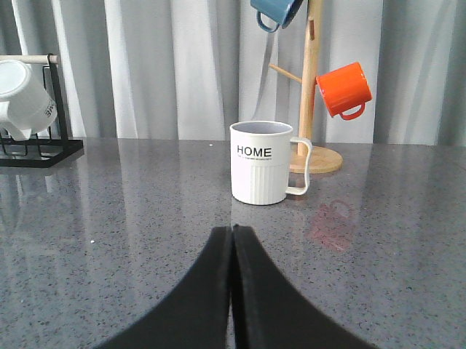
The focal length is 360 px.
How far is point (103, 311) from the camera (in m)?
0.289
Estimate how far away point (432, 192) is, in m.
0.514
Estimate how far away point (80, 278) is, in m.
0.328
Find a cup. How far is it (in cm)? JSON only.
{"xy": [261, 149], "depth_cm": 43.7}
